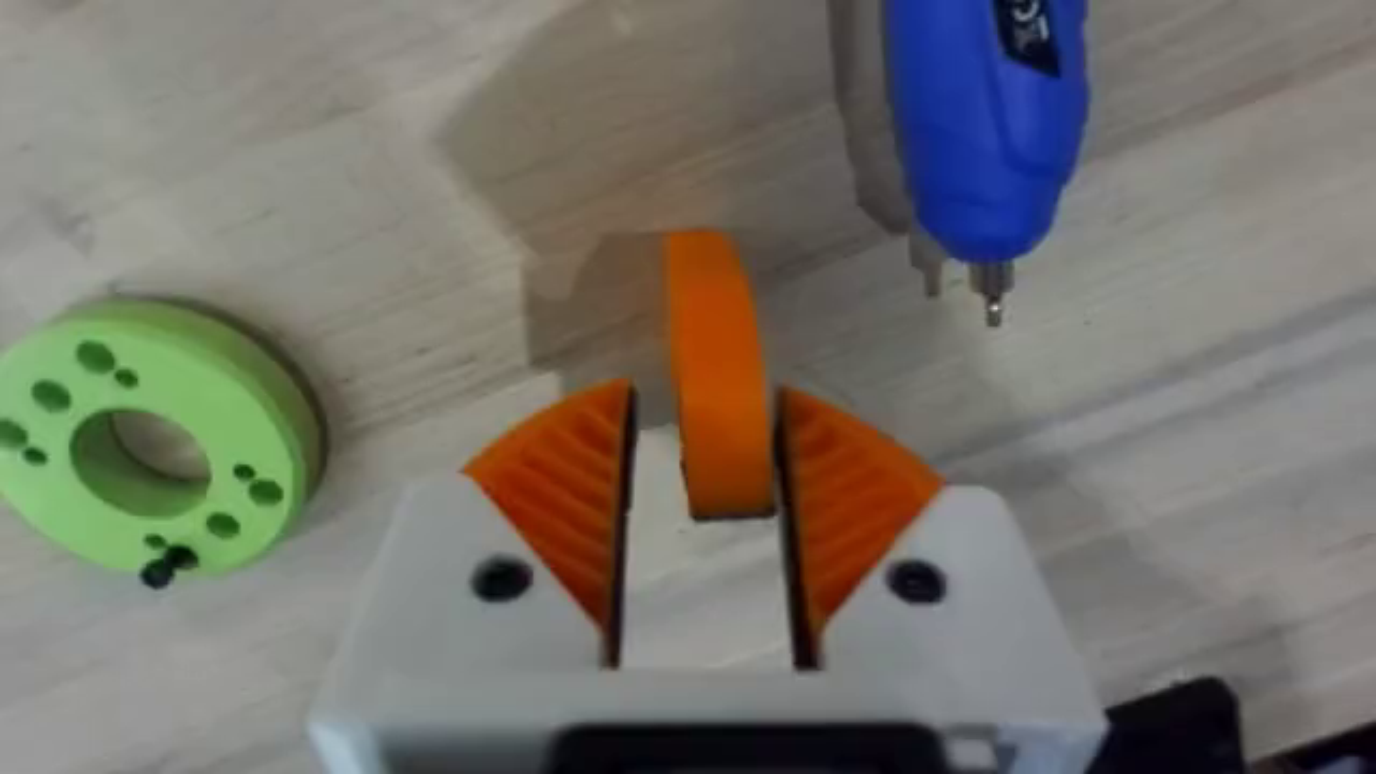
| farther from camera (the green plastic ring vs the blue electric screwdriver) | green plastic ring |
